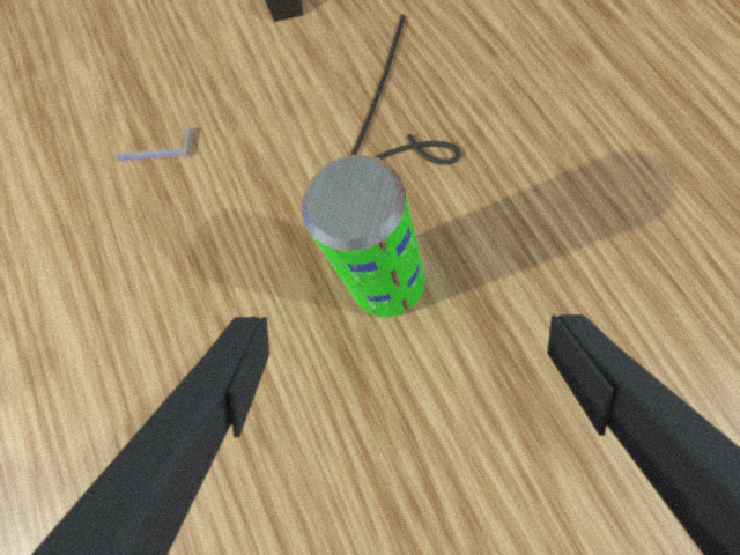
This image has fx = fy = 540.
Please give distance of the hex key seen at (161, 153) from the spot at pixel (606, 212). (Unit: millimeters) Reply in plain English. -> Roughly 355 mm in a straight line.
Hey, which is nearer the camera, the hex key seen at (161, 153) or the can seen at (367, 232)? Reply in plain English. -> That would be the can.
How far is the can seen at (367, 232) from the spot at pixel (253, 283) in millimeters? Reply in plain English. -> Just about 176 mm.
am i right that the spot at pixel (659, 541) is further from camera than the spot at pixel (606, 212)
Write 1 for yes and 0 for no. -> 0
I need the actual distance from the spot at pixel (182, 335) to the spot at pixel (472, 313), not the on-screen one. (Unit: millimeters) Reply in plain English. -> Just about 214 mm.
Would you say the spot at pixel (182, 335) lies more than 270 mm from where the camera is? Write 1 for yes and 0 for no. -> 1
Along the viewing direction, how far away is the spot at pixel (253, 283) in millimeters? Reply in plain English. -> It's 406 mm away.
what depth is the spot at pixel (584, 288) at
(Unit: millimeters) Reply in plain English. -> 363 mm.
